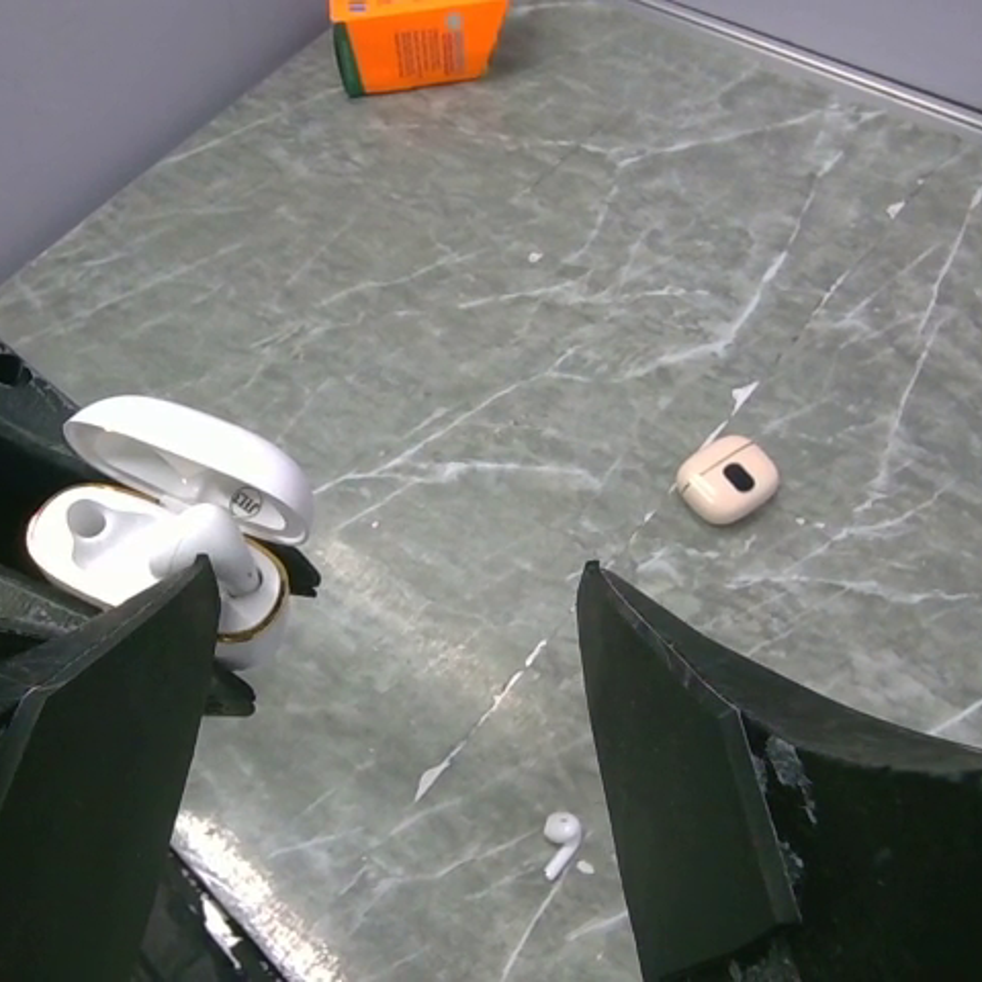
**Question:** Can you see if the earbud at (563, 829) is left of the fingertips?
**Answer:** Nope

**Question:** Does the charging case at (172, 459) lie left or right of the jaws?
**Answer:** Left

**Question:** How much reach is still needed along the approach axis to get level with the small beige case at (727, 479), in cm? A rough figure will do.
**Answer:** 21 centimeters

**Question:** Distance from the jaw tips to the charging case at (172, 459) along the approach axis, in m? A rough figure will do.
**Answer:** 0.02 meters

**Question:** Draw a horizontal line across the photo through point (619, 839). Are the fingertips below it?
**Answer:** Nope

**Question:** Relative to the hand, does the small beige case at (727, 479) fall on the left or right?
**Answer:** Right

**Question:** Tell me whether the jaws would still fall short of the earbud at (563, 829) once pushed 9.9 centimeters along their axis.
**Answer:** Nope

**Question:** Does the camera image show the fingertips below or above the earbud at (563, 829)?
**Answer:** Above

